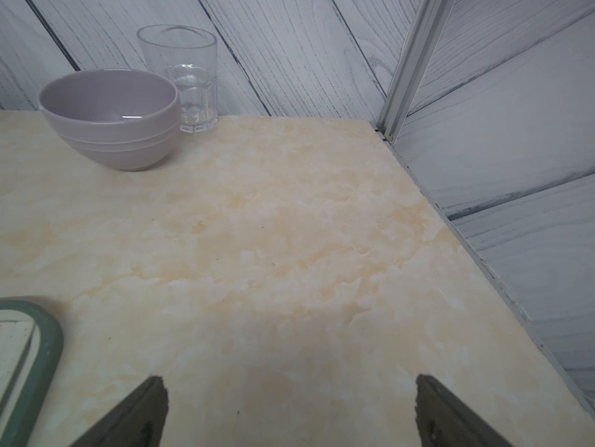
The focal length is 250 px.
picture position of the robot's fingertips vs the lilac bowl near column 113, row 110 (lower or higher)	lower
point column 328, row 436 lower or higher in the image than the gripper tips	lower
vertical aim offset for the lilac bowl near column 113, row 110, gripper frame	up by 7.3 cm
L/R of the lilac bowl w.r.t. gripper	left
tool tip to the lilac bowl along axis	27.0 cm
